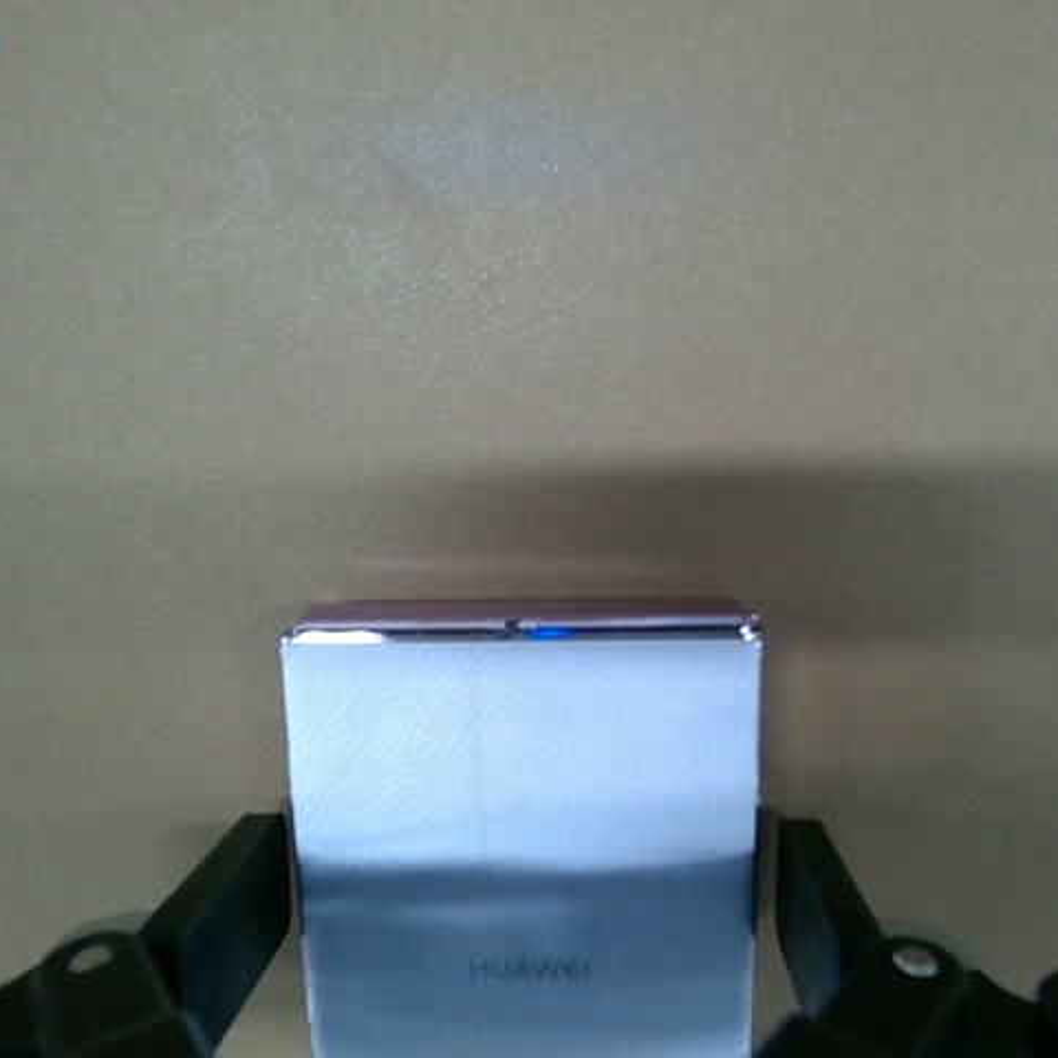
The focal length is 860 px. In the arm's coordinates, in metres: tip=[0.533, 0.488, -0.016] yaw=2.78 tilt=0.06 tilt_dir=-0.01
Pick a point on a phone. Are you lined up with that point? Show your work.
Phone: at (523, 838)
Going straight down, the gripper lands at: (542, 843)
Offset right in the picture ≈ 0.001 m
Offset up in the picture ≈ 0.017 m
Picture right, in the arm's axes = (cos(yaw), sin(yaw)) = (cos(2.78), sin(2.78)) = (-0.935, 0.354)
Picture up, in the arm's axes = (-sin(yaw), cos(yaw)) = (-0.354, -0.935)
Move = offset right · picture right + offset up · picture up = 0.001 · (-0.935, 0.354) + 0.017 · (-0.354, -0.935) = (-0.007, -0.016) m
Target = tip + move = (0.533, 0.488) + (-0.007, -0.016) = (0.526, 0.472) m
Distance to move = √((-0.007)² + (-0.016)²) = 0.017 m
Lined up (within 0.02 m)? 0.017 < 0.02, so yes
